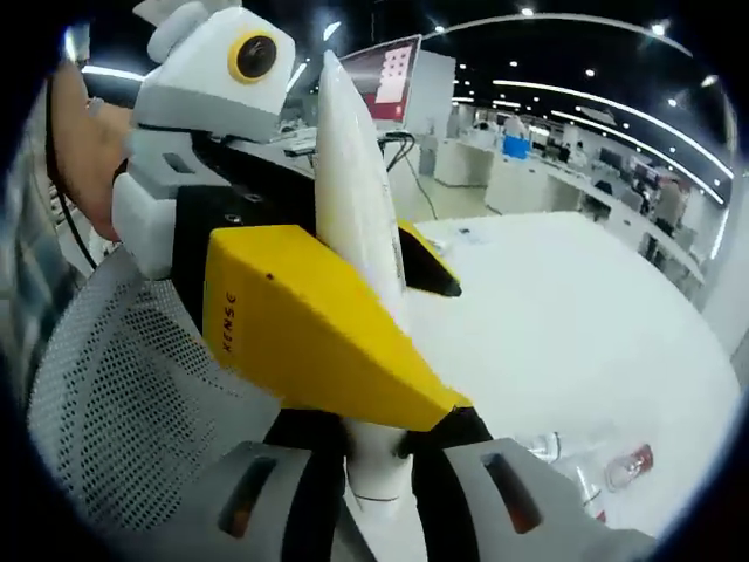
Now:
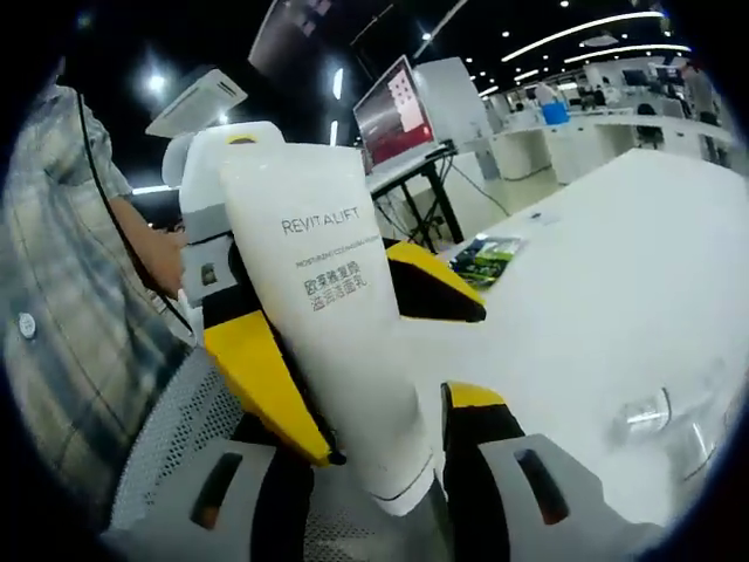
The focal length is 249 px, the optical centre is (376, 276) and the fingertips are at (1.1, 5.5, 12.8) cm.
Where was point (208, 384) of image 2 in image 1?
[98, 331]
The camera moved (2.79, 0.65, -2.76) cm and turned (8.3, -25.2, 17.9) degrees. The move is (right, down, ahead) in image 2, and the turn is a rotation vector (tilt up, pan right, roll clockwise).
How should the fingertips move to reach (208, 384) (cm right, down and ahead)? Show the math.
Same point in image 1: (98, 331)
Lens distortion: too large to triangulate
Depth ≈ 13.5 cm
Right of the camera ≈ -12.0 cm
Down from the camera ≈ 7.7 cm
From the fingertips = (right, down, depth) - fingertips = (-12.0, 7.7, 13.5) - (1.1, 5.5, 12.8) = (-13.1, 2.2, 0.7) cm
If I closed now, would that point be between the fingertips? no
